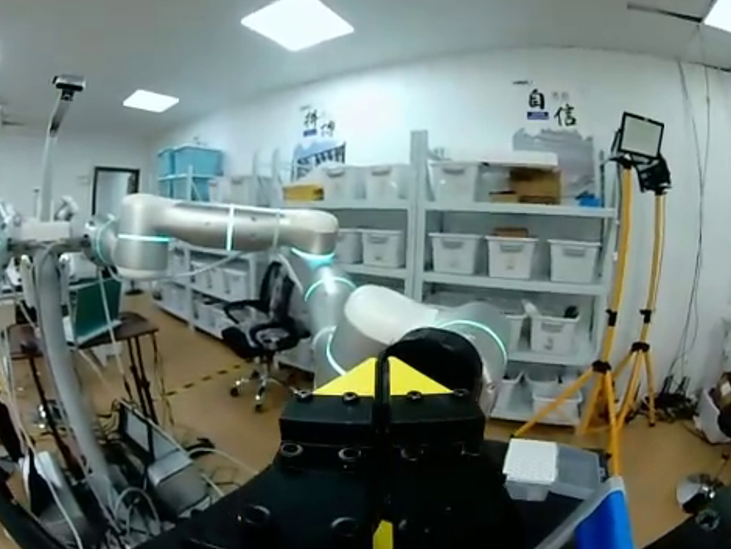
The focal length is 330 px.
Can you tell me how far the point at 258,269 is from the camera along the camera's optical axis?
2.655 meters

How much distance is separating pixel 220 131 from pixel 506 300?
3.665 meters

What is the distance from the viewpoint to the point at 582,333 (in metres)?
1.821

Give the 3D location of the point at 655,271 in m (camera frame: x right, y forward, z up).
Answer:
(1.597, 1.291, -0.034)

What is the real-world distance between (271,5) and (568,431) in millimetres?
3250

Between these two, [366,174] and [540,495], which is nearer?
[540,495]

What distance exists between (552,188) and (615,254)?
22.20 inches

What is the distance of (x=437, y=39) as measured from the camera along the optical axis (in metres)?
1.921

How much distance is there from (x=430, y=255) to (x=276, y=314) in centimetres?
107.6

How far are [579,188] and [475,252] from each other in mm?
928

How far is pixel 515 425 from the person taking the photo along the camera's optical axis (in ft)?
5.758

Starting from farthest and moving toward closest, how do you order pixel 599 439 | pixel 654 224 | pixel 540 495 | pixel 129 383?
pixel 129 383, pixel 654 224, pixel 599 439, pixel 540 495

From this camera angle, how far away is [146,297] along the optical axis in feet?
13.899

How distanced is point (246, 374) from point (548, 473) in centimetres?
244.5

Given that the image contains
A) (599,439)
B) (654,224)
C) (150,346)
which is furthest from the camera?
(150,346)

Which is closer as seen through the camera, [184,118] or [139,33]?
[139,33]

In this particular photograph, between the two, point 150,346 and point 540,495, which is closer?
point 540,495

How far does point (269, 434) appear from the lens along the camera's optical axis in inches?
69.27

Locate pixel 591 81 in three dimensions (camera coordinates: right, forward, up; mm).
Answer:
(1604, 1613, 1334)

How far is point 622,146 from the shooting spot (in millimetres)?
1089

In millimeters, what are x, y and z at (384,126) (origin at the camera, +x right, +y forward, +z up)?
(148, 2450, 1185)

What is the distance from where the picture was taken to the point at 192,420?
175.1 centimetres

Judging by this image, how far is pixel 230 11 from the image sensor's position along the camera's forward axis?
1.553 m
